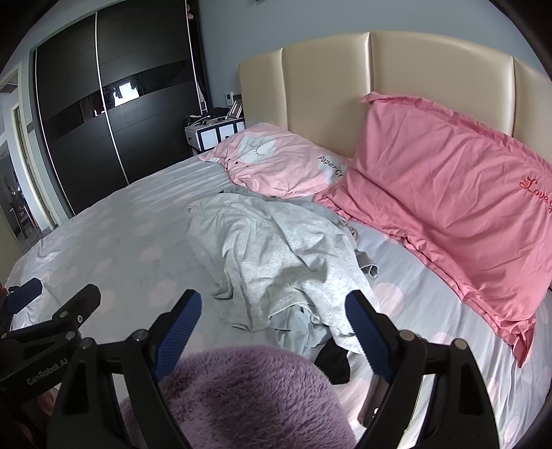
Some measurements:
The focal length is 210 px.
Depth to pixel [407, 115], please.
Its depth is about 396 mm.
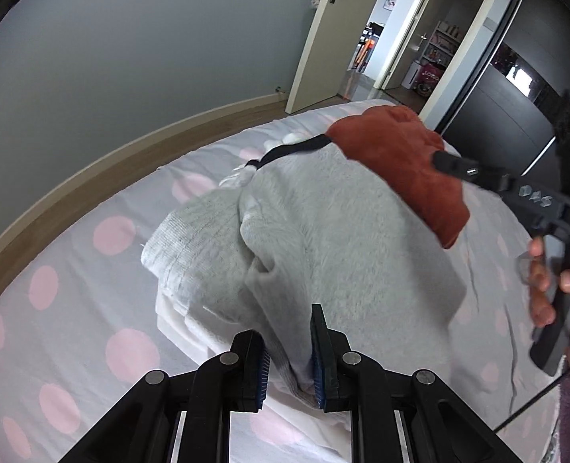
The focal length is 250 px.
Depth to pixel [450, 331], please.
Its depth is about 330 mm.
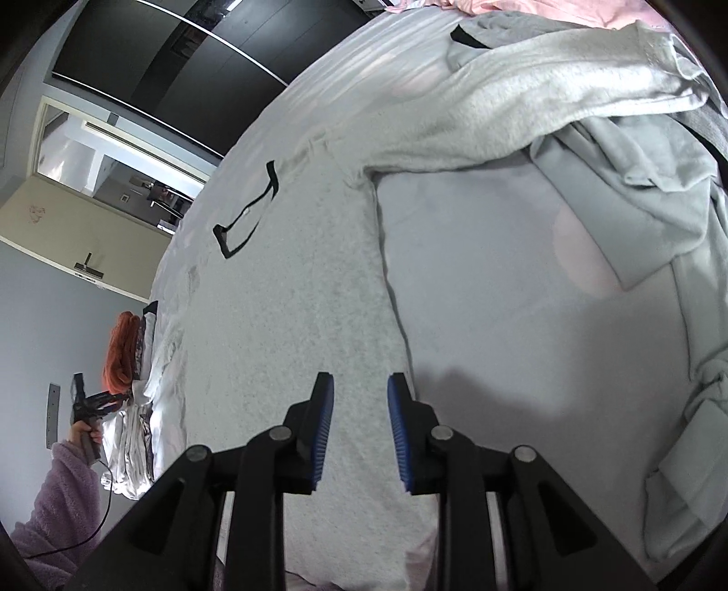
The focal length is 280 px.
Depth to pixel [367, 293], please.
Its depth is about 207 mm.
